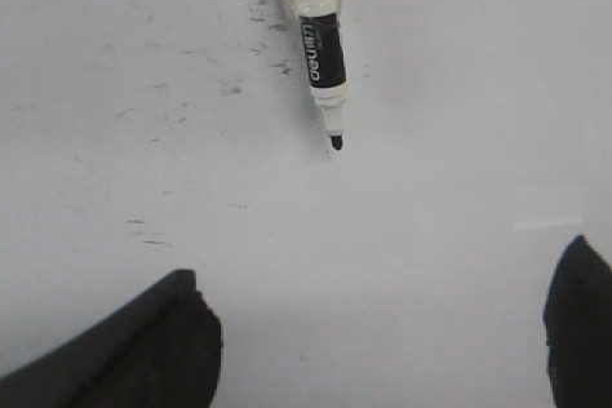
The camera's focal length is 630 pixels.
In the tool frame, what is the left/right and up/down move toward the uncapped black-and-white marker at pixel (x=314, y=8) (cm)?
Left: 2.2 cm / up: 4.8 cm
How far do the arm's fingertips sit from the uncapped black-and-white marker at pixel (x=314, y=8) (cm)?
Roughly 14.4 cm
